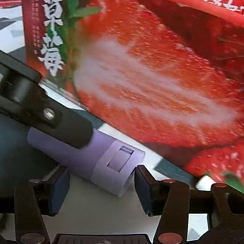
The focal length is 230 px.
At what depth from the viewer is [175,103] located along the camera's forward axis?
0.528ft

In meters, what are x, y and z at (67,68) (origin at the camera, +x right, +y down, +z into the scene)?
(-0.051, -0.051, 0.214)

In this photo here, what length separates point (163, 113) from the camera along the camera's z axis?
172 millimetres

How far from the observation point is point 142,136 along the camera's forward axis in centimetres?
19.9

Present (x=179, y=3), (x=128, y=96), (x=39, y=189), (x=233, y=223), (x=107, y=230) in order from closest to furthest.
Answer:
(x=233, y=223) < (x=39, y=189) < (x=179, y=3) < (x=107, y=230) < (x=128, y=96)

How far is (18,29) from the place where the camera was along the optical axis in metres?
0.383

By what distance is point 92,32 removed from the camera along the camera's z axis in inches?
6.82

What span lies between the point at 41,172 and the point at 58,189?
0.076m

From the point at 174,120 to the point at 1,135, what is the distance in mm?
151

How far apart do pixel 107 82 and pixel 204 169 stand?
106 millimetres

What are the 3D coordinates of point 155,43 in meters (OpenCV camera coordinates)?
(0.023, -0.052, 0.147)

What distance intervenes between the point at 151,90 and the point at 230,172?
86 mm

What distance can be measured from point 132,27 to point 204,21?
0.170 feet

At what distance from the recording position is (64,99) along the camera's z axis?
0.791 ft

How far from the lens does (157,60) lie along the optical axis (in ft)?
0.502

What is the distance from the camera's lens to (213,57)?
0.419 feet

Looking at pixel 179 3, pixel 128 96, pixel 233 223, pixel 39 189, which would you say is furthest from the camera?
pixel 128 96

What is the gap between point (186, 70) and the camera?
0.144 metres

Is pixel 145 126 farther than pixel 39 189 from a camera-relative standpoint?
Yes

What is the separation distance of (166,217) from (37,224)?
0.132 feet

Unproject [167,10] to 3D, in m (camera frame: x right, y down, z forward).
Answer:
(0.029, -0.068, 0.130)

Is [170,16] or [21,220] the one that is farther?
[170,16]

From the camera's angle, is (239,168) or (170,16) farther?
(239,168)
